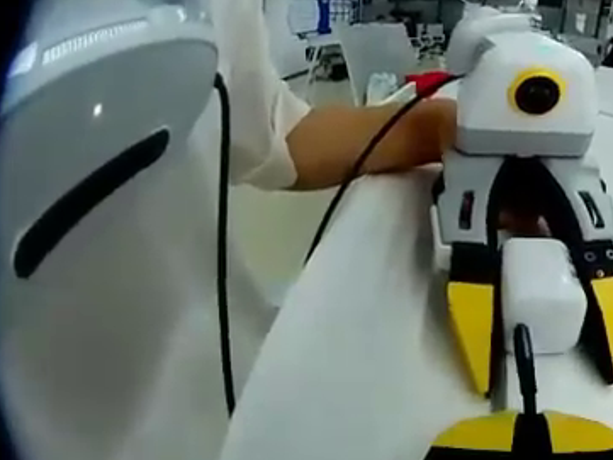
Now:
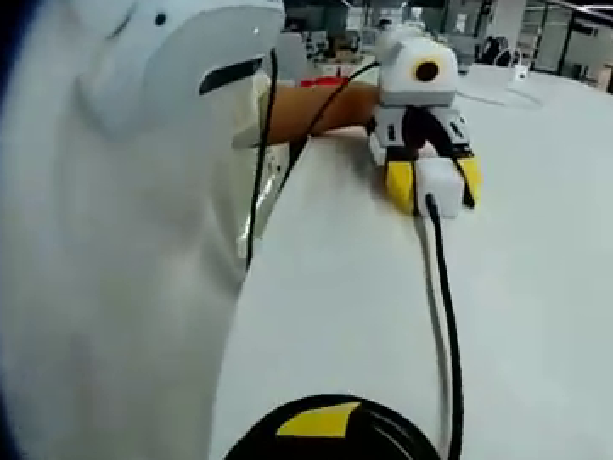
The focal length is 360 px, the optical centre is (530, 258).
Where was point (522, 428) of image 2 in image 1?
out of view
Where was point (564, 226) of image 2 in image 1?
out of view
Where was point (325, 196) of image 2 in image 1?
[369, 272]
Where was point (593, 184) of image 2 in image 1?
out of view
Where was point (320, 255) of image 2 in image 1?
[324, 433]
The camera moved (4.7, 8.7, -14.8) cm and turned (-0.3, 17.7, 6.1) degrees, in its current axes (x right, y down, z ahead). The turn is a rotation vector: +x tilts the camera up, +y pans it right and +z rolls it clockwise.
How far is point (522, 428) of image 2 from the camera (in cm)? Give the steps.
Same point in image 1: out of view, so can't triangulate
Depth by eye ≈ 15.6 cm
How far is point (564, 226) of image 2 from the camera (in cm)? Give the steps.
Same point in image 1: out of view, so can't triangulate
Depth by eye ≈ 36.1 cm
